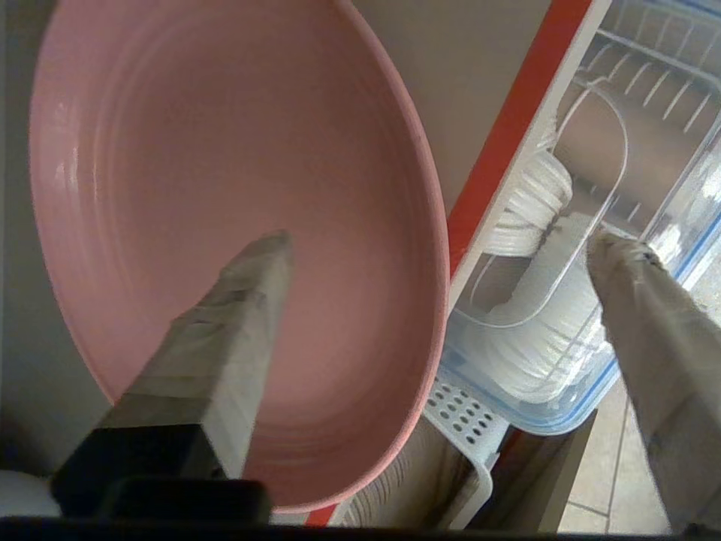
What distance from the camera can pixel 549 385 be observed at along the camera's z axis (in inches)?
13.59

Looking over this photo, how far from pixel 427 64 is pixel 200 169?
110 mm

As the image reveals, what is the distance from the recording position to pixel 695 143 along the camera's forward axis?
0.26 m

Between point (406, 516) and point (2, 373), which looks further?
point (406, 516)

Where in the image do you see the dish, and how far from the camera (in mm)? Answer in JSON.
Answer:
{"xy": [221, 188], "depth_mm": 199}

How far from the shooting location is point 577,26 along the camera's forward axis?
4.38 inches

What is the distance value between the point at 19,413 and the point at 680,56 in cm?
49.9

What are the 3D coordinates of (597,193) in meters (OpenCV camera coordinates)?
(0.167, -0.054, 0.324)

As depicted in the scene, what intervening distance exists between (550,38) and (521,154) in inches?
1.15

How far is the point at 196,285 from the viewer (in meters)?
0.22

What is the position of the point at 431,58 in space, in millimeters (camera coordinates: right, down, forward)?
(20, -60, 135)

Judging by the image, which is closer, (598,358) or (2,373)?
(598,358)

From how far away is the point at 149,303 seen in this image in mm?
239

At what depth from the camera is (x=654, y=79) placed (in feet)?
0.93

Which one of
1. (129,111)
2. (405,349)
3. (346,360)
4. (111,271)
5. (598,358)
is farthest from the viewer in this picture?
(598,358)

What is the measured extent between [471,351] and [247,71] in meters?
0.28

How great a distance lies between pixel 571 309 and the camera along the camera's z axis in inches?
12.92

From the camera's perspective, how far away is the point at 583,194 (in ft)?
1.09
